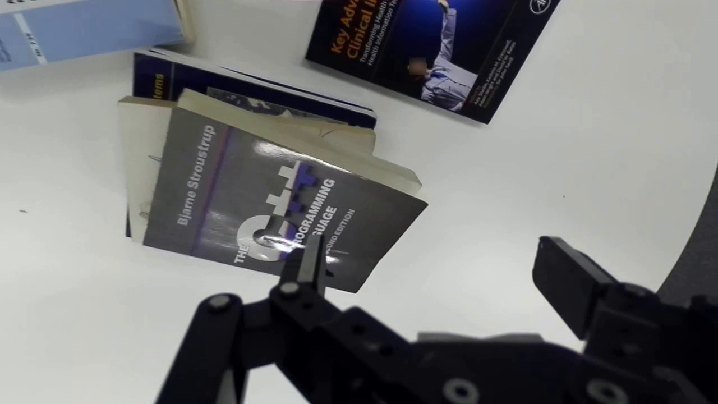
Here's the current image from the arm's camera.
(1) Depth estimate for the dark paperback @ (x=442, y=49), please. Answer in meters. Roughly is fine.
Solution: 0.41 meters
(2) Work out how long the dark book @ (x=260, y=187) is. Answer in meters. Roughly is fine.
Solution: 0.23 meters
